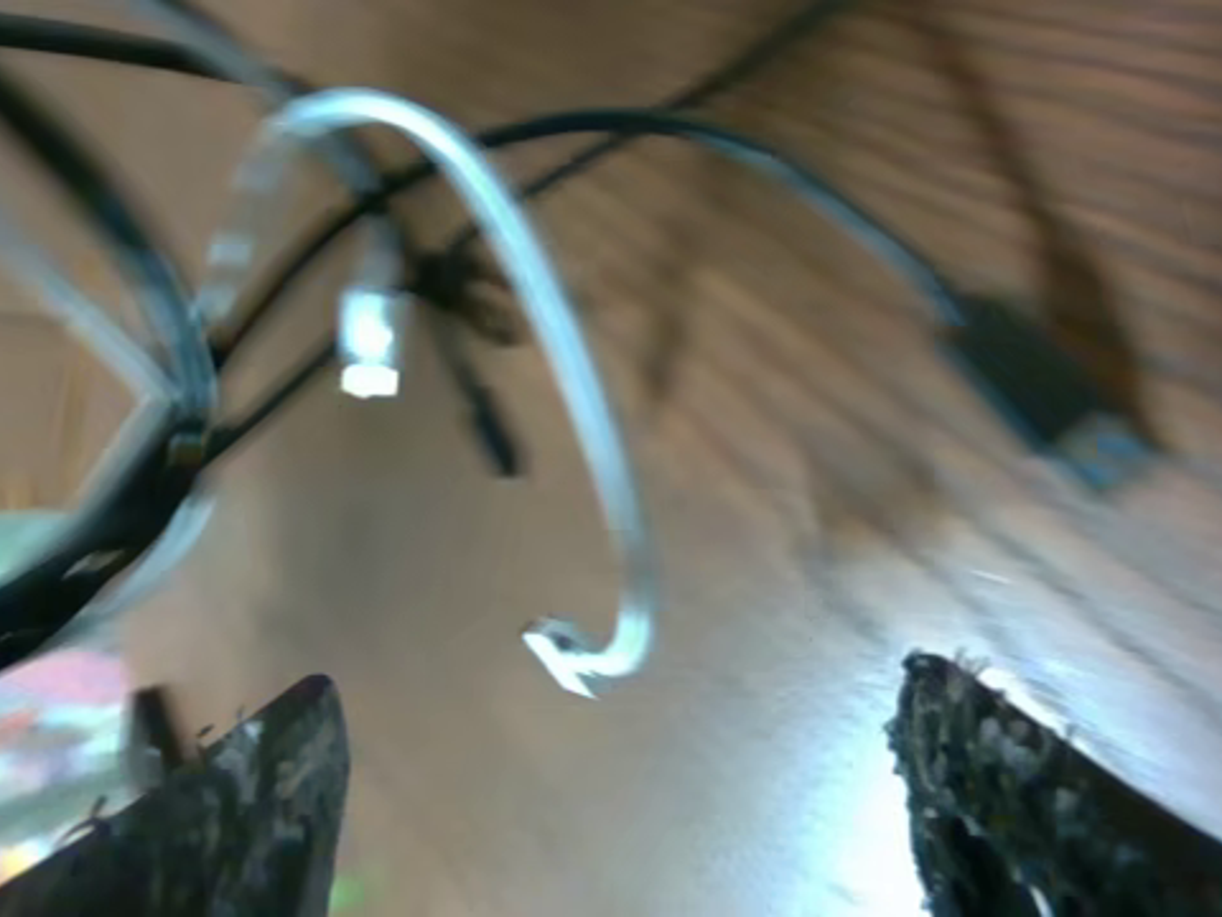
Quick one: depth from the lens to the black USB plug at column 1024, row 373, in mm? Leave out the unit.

150

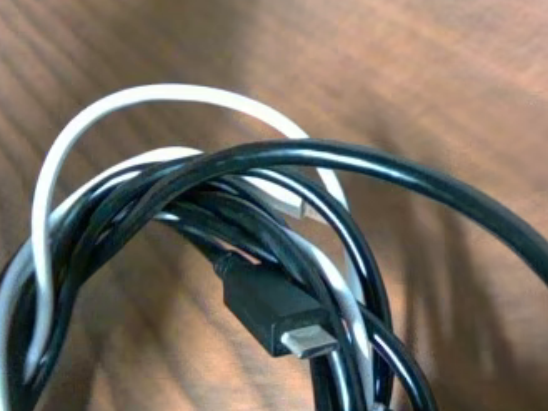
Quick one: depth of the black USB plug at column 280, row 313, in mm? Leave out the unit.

90

